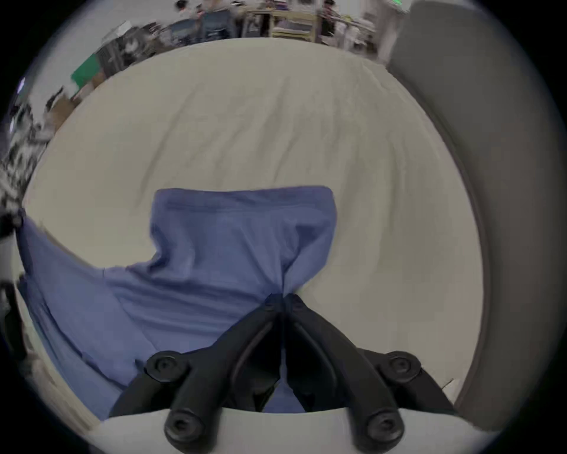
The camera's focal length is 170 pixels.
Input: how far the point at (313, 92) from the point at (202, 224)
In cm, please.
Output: 27.5
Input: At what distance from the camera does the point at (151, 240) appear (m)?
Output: 0.145
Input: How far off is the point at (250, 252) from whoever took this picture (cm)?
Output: 17.5
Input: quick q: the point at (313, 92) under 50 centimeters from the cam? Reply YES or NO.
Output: YES
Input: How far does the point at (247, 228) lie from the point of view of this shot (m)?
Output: 0.182
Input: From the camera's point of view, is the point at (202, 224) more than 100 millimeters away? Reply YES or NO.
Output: YES
